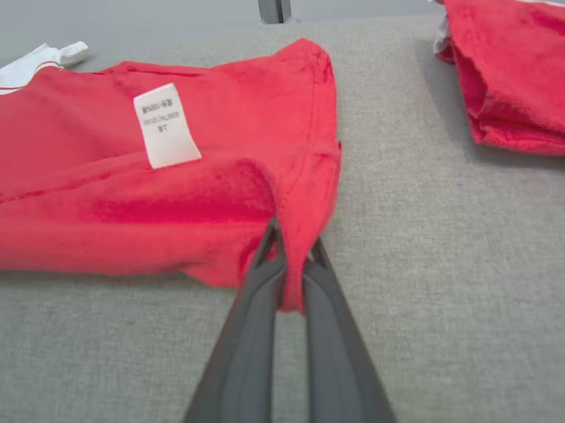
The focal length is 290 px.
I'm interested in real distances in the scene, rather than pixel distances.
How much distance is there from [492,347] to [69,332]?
20.7 centimetres

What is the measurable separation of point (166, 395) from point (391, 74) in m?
0.262

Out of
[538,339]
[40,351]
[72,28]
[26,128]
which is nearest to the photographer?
[538,339]

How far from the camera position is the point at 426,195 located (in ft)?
0.535

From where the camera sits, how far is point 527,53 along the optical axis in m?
0.161

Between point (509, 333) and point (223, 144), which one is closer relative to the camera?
point (509, 333)

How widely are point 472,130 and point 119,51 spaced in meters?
0.362

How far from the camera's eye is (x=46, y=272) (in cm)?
17.1

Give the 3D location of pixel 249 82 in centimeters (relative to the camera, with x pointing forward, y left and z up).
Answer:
(21.8, 2.5, 9.8)

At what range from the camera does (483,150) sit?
0.175 meters

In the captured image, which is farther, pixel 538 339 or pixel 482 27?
pixel 482 27

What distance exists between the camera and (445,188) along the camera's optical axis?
0.538 ft

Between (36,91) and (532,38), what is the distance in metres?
0.371

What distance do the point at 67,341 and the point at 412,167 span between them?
0.215 meters

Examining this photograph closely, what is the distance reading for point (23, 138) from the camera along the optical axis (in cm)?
21.7

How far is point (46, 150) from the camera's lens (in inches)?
8.23

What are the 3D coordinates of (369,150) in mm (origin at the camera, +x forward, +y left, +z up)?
(186, -57, 40)

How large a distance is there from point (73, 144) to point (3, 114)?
9.2cm

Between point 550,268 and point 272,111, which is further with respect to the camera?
point 272,111

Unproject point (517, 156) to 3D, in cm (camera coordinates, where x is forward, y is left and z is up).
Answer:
(16.9, -14.6, 3.4)

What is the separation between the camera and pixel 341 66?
0.246m

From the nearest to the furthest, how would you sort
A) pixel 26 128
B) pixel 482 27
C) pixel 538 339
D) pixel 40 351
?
pixel 538 339 < pixel 40 351 < pixel 482 27 < pixel 26 128

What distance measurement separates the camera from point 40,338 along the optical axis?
15.2 cm
